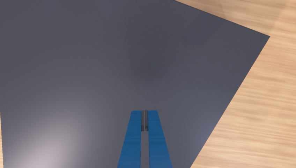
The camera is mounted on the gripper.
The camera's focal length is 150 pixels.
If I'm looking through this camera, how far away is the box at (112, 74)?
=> 13.3 cm
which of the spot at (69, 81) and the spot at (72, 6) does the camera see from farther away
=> the spot at (69, 81)
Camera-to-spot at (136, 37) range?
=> 12.1 cm
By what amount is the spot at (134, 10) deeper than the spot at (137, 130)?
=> 2.7 cm
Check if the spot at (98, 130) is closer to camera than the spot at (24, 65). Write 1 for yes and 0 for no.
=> 0
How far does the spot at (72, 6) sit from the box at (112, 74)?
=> 5.8 cm
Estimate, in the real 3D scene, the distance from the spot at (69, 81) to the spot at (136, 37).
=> 7.1 cm
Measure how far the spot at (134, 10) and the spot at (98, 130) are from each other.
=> 11.8 cm
